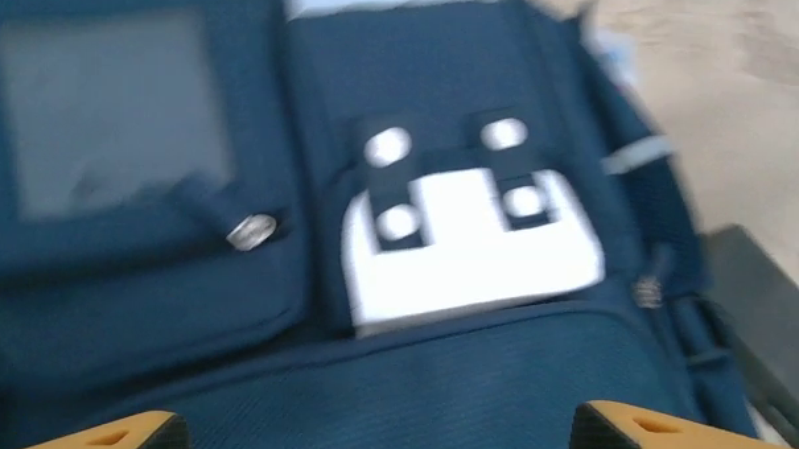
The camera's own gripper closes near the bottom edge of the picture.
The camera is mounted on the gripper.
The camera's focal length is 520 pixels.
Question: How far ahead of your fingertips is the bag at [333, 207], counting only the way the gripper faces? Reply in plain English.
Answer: About 12.8 centimetres along the axis.

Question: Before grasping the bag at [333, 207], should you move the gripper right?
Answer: No

